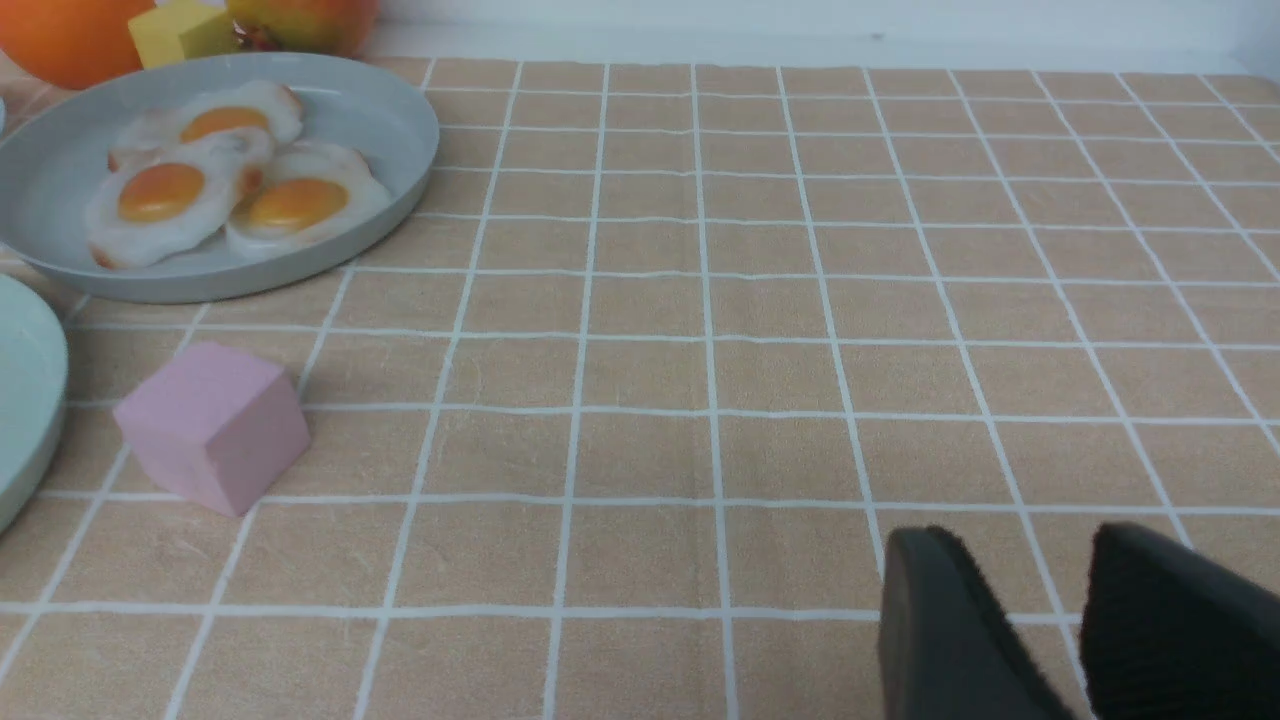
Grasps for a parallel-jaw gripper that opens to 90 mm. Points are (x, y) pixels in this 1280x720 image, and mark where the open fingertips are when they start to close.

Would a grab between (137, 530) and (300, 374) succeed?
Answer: Yes

